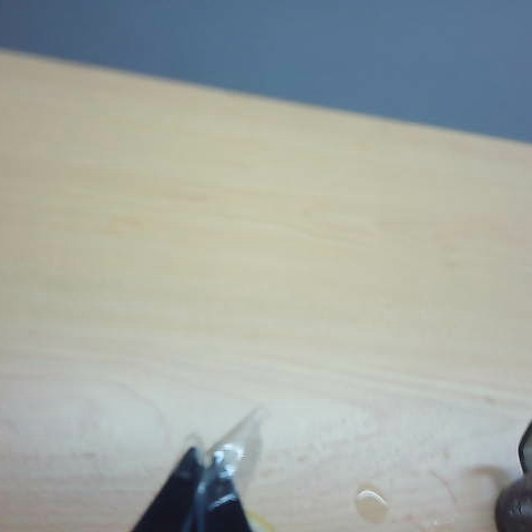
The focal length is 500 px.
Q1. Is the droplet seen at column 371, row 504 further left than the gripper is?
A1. no

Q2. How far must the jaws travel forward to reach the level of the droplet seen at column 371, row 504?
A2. about 0.10 m

